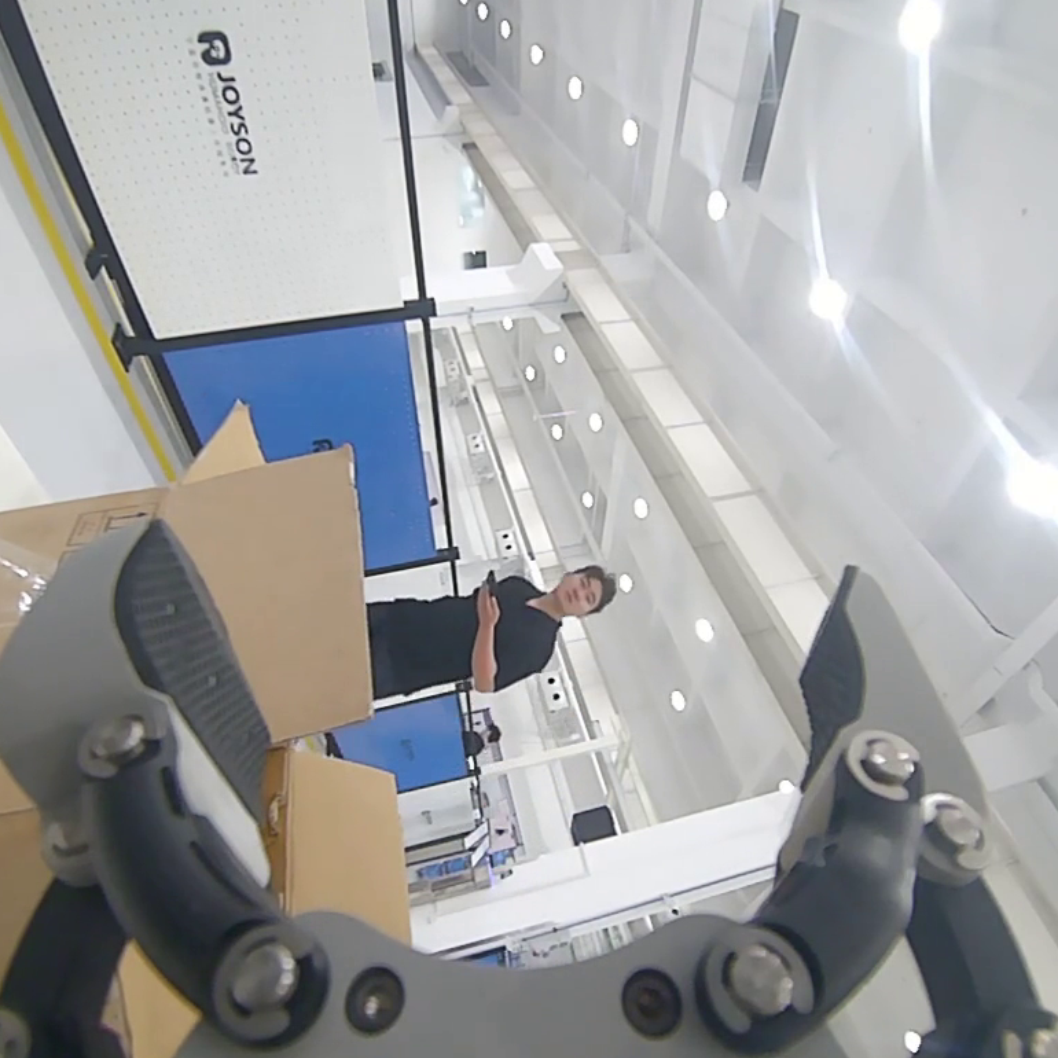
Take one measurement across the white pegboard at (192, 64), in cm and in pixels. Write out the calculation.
True span ≈ 93.0 cm
Edge pixels: (51, 82), (368, 43)
Span in pixels = √((368 − 51)² + (82 − 43)²) = 319 px
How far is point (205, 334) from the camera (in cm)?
247.5
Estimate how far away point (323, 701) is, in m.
0.296
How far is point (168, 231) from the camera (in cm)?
218.9
